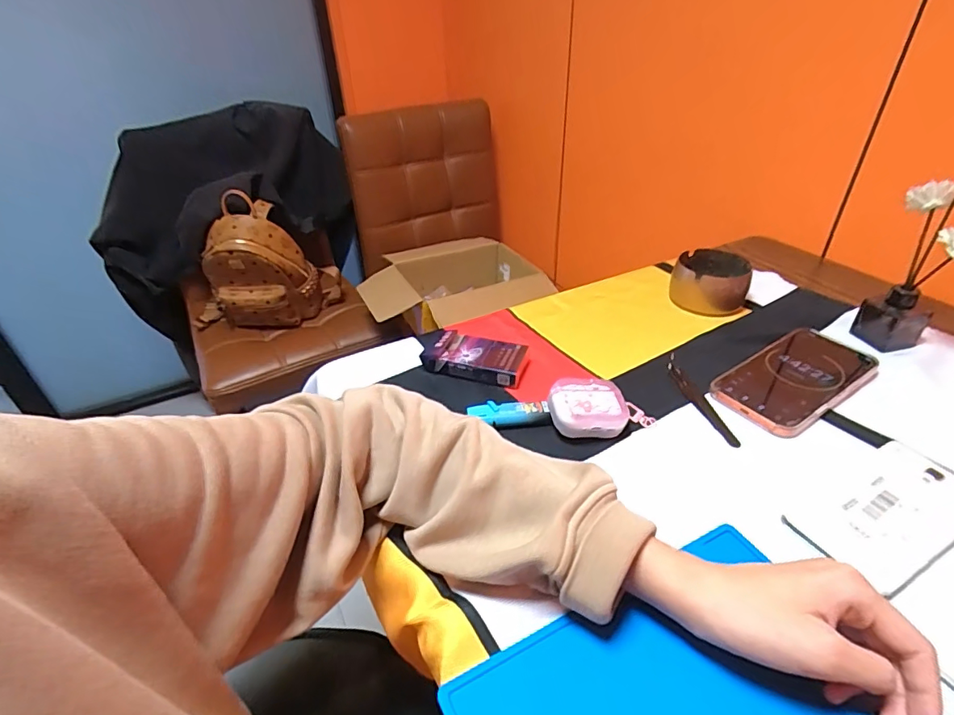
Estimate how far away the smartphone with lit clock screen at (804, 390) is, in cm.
48.3
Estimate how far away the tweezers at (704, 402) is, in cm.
46.9
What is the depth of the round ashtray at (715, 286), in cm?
61.2
